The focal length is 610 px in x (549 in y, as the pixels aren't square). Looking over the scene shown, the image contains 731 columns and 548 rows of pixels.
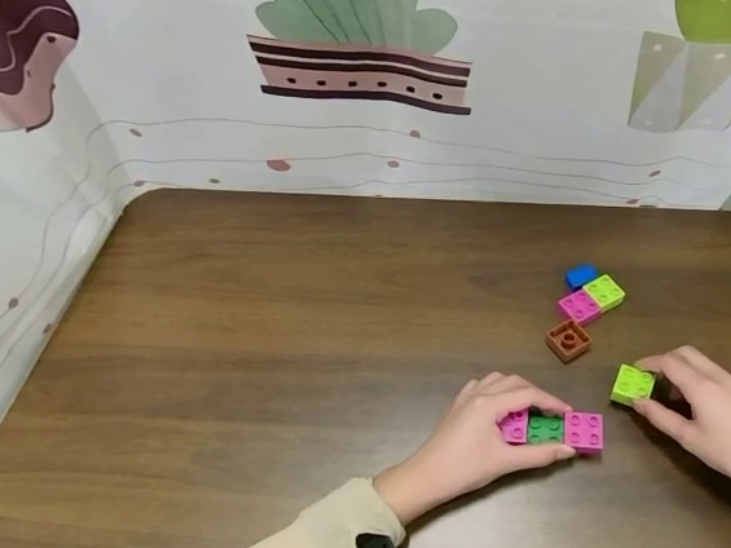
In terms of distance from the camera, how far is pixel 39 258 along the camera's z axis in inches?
25.45

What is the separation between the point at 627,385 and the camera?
1.653ft

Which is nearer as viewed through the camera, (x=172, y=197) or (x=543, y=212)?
(x=543, y=212)

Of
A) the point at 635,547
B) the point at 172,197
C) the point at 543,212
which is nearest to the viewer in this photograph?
the point at 635,547

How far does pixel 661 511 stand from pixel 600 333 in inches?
7.24

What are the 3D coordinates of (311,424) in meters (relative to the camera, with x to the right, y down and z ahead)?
(-0.045, 0.150, 0.585)

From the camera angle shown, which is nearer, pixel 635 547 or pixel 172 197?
pixel 635 547

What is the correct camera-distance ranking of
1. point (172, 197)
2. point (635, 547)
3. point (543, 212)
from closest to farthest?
point (635, 547), point (543, 212), point (172, 197)

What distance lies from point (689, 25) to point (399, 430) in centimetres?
44.4

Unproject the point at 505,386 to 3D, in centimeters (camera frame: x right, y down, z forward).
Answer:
(11.9, 10.8, 51.5)

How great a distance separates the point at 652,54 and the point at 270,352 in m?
0.466

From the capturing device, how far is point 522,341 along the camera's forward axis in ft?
1.933

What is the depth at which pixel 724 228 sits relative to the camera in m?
0.628

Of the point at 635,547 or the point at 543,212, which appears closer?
the point at 635,547

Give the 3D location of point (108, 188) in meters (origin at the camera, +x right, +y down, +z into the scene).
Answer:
(-0.272, -0.105, 0.731)

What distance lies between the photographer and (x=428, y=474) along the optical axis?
473mm

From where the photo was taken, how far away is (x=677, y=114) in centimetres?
50.2

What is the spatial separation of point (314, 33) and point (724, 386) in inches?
17.99

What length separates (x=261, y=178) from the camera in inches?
28.67

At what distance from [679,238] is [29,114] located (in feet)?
2.105

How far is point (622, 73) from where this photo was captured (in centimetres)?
46.8

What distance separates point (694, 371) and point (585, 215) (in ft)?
0.892

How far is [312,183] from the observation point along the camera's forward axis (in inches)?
28.81
